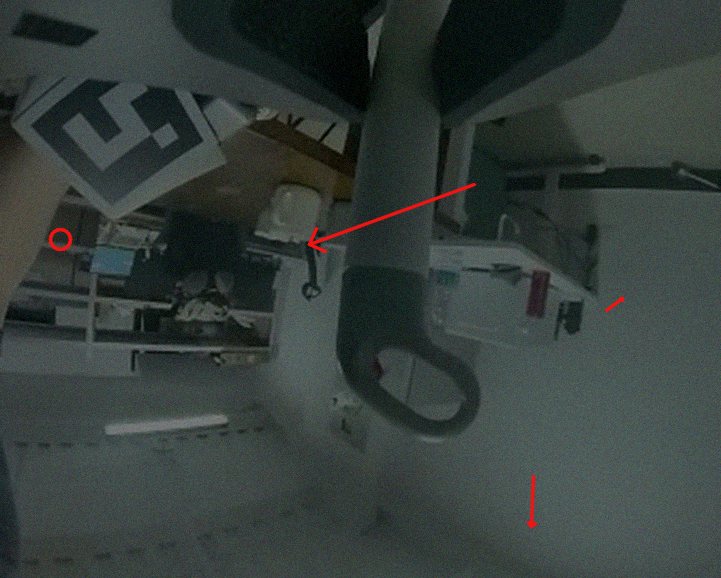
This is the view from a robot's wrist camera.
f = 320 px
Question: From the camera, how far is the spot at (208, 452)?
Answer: roughly 3.33 m

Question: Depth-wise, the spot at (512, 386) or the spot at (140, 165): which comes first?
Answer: the spot at (140, 165)

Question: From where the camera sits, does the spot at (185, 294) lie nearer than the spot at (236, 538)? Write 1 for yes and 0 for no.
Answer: 1

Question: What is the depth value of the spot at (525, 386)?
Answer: roughly 1.73 m

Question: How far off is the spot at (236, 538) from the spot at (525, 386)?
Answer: roughly 2.50 m

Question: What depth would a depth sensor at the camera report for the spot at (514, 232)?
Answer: roughly 1.89 m

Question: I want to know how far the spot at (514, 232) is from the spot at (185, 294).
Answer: roughly 2.04 m

